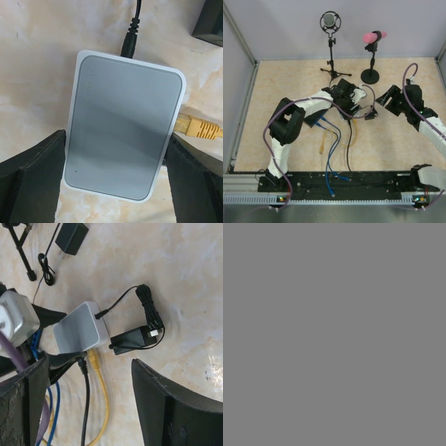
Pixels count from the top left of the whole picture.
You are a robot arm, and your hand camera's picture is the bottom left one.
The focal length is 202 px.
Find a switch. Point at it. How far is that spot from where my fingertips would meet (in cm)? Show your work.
Where the fingertips would meet: at (89, 363), depth: about 14.9 cm
Switch: at (80, 332), depth: about 32.4 cm
Forward = object depth - fingertip depth = 32.4 - 14.9 = 17.5 cm
Right of the fingertips: about -1.9 cm
Down from the fingertips: about -2.6 cm
Straight-line distance = sqrt(forward^2 + right^2 + down^2) = sqrt(17.5^2 + (-1.9)^2 + (-2.6)^2) = 17.8 cm
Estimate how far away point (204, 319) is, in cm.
22.7
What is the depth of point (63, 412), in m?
0.417
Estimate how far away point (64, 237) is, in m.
0.322
